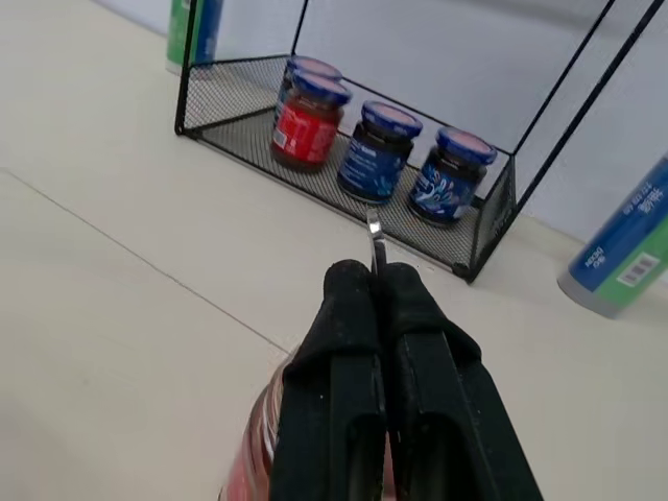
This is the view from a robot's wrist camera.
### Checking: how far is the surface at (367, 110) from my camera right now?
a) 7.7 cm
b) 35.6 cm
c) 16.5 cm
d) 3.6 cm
b) 35.6 cm

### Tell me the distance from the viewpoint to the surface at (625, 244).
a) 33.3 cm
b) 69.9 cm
a) 33.3 cm

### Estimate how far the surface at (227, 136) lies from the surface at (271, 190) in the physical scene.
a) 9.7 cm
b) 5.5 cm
a) 9.7 cm

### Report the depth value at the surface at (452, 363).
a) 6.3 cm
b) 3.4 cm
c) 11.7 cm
a) 6.3 cm

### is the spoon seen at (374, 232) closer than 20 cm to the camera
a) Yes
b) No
a) Yes

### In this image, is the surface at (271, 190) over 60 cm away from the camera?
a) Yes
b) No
b) No

